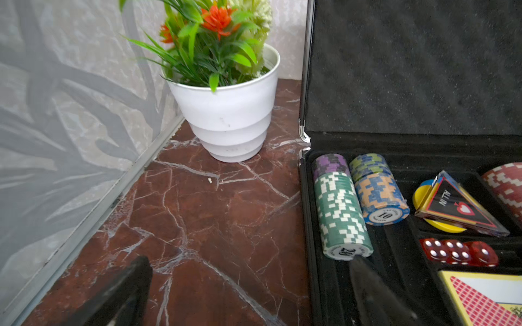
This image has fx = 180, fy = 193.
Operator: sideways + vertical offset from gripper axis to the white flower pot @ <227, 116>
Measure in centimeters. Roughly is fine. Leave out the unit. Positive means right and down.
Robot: (-3, -4)
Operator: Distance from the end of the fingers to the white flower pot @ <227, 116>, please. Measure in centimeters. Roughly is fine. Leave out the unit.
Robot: 13
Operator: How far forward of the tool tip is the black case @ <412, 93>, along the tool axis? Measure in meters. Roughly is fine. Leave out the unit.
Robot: 0.16
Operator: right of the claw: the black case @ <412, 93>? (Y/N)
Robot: Y
